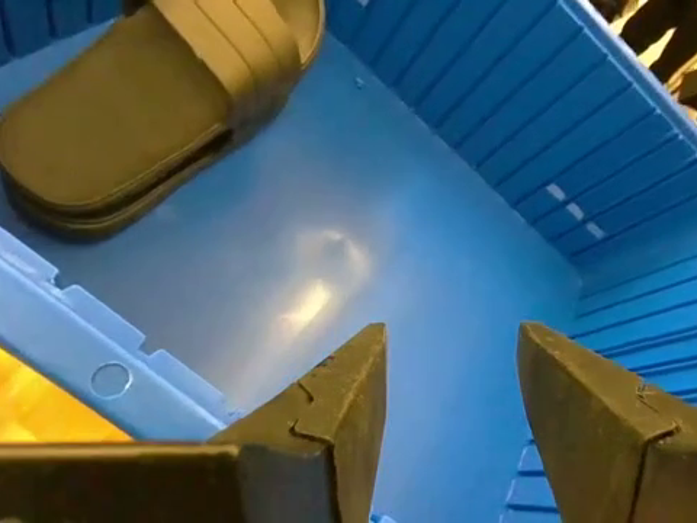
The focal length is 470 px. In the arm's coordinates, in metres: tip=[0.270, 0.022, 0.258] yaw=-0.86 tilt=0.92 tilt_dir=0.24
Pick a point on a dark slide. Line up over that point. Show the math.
Dark slide: at (174, 87)
Spot straight below the gripper: (233, 438)
Offset right in the image ≈ -0.084 m
Offset up in the image ≈ 0.195 m
Image right, in the arm's axes = (cos(yaw), sin(yaw)) = (cos(-0.86), sin(-0.86)) = (0.652, -0.758)
Image up, in the arm's axes = (-sin(yaw), cos(yaw)) = (0.758, 0.652)
Move = offset right × image right + offset up × image up = -0.084 × (0.652, -0.758) + 0.195 × (0.758, 0.652) = (0.093, 0.191) m
New position = tip + move = (0.270, 0.022) + (0.093, 0.191) = (0.363, 0.213) m
Length of the move = √(0.093² + 0.191²) = 0.212 m
Lined up already (within 0.02 m)? 0.212 ≥ 0.02, so no
